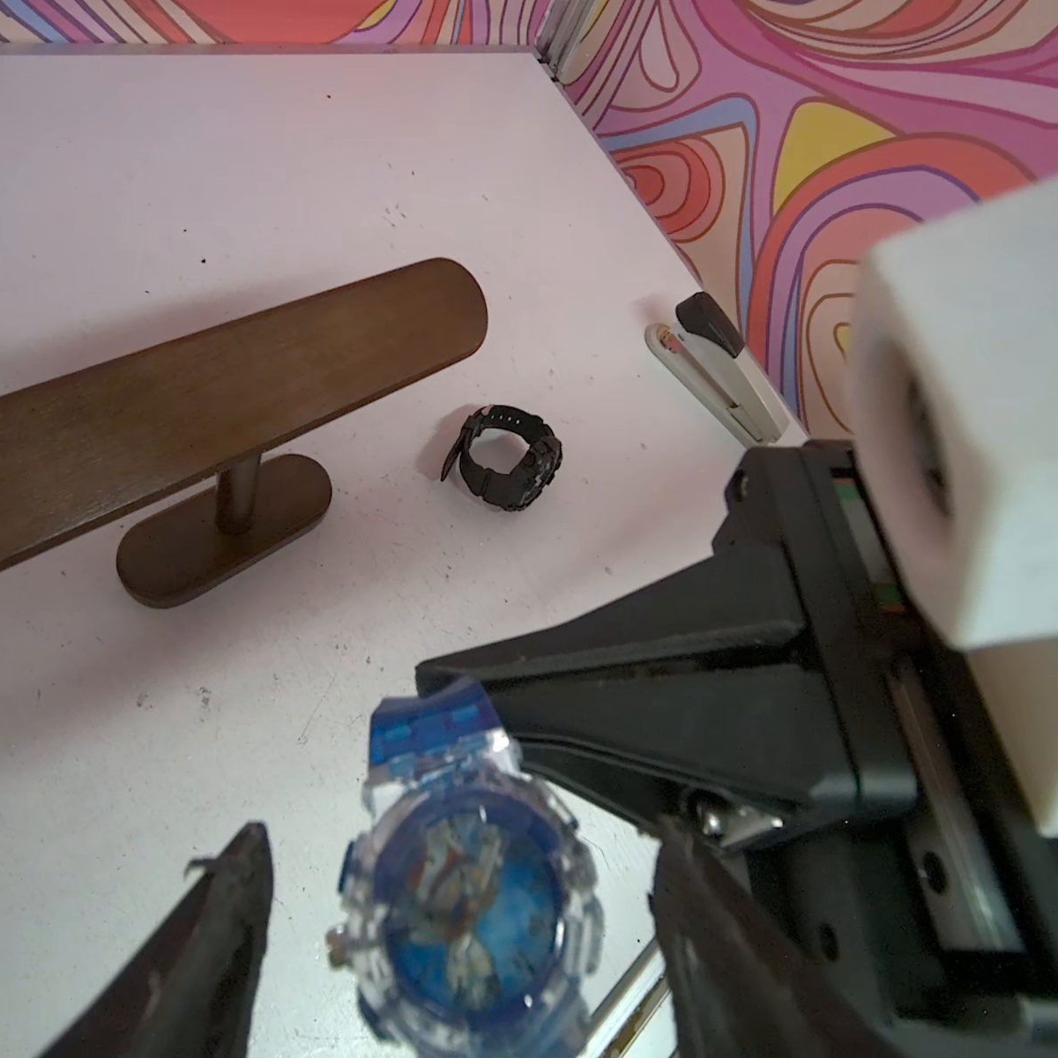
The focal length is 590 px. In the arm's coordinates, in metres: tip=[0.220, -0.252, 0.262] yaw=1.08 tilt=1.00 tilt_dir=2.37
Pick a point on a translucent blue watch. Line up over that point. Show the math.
Translucent blue watch: at (465, 902)
Where the gripper would land: (459, 854)
Gap right in the picture ≈ 0.001 m
Gap up in the picture ≈ -0.006 m
Picture right, in the arm's axes = (cos(yaw), sin(yaw)) = (cos(1.08), sin(1.08)) = (0.471, 0.882)
Picture up, in the arm's axes = (-sin(yaw), cos(yaw)) = (-0.882, 0.471)
Move = gap right × picture right + gap up × picture up = 0.001 × (0.471, 0.882) + (-0.006) × (-0.882, 0.471) = (0.006, -0.002) m
New position = tip + move = (0.220, -0.252) + (0.006, -0.002) = (0.226, -0.254) m
Length of the move = √(0.006² + (-0.002)²) = 0.006 m
Lined up before moving (within 0.02 m)? 0.006 < 0.02, so yes
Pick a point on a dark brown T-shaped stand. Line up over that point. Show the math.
Dark brown T-shaped stand: at (158, 421)
Where the gripper would land: (459, 854)
Gap right in the picture ≈ -0.072 m
Gap up in the picture ≈ 0.124 m
Picture right, in the arm's axes = (cos(yaw), sin(yaw)) = (cos(1.08), sin(1.08)) = (0.471, 0.882)
Picture up, in the arm's axes = (-sin(yaw), cos(yaw)) = (-0.882, 0.471)
Move = gap right × picture right + gap up × picture up = -0.072 × (0.471, 0.882) + 0.124 × (-0.882, 0.471) = (-0.143, -0.005) m
New position = tip + move = (0.220, -0.252) + (-0.143, -0.005) = (0.077, -0.257) m
Length of the move = √((-0.143)² + (-0.005)²) = 0.143 m
Lined up before moving (within 0.02 m)? 0.143 ≥ 0.02, so no
